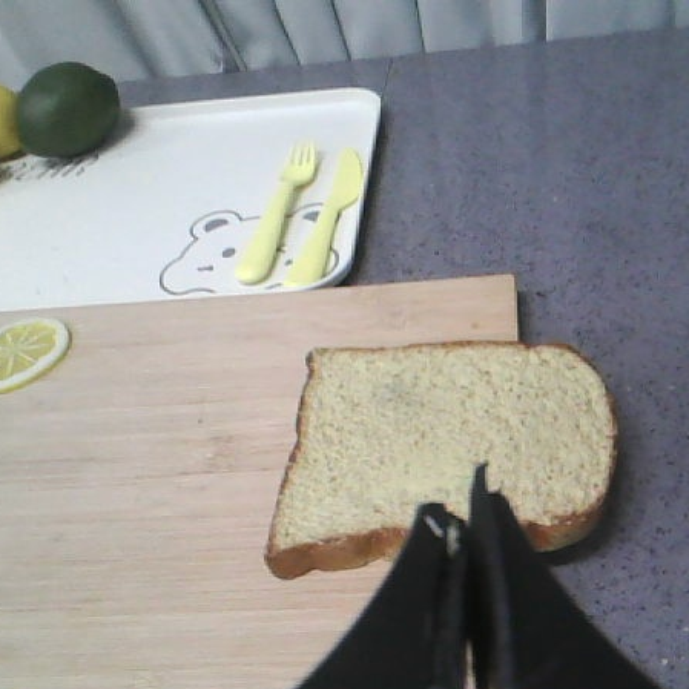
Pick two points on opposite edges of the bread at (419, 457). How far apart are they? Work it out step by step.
True size ≈ 13.8 cm
Edges: (288, 464), (614, 449)
Size in the image = √((614 − 288)² + (464 − 449)²) = 326 px
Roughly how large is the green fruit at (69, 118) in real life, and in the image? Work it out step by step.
True size ≈ 7.2 cm
Edges: (69, 62), (69, 155)
Size in the image = 155 − 62 = 93 px
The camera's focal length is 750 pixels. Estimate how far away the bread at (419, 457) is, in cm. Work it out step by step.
Distance = focal length × true size ÷ size in the image = 750 × 13.8 ÷ 326 = 31.7 cm
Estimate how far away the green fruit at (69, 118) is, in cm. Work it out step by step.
Distance = focal length × true size ÷ size in the image = 750 × 7.2 ÷ 93 = 58.1 cm
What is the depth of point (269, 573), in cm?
30.9
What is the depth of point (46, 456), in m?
0.37
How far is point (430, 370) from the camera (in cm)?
35.5
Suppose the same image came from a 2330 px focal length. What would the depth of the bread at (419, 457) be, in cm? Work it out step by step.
Distance = focal length × true size ÷ size in the image = 2330 × 13.8 ÷ 326 = 98.6 cm
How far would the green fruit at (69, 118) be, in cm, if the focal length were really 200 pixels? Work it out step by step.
Distance = focal length × true size ÷ size in the image = 200 × 7.2 ÷ 93 = 15.5 cm
